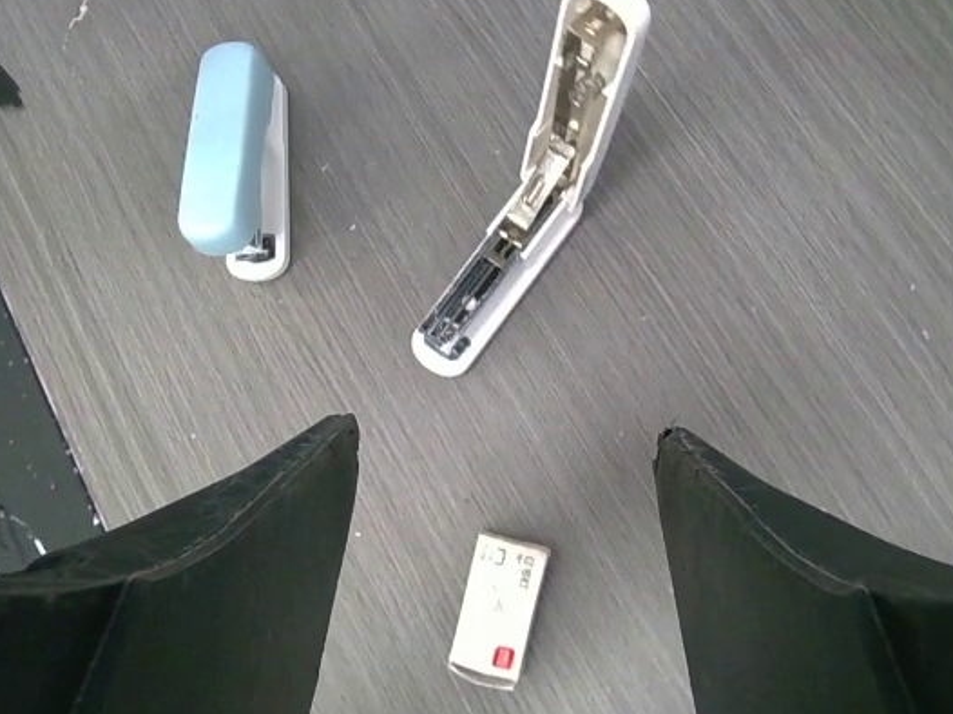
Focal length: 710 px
Should the hand be moved left or right to match up with the stapler seen at [606, 13]? right
Depth to the stapler seen at [606, 13], please. [millimetres] Roughly is fine. 228
